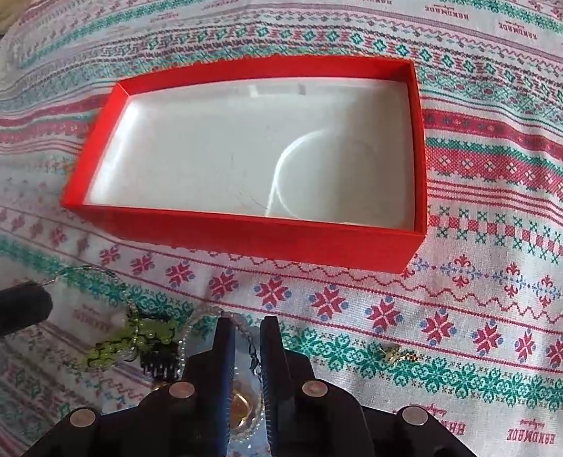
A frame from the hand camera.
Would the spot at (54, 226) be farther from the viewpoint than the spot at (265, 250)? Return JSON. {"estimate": true}
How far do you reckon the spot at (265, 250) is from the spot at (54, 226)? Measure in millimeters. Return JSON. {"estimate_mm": 170}
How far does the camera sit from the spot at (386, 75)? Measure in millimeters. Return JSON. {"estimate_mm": 147}
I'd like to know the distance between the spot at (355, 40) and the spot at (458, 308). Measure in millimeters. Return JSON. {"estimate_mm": 192}
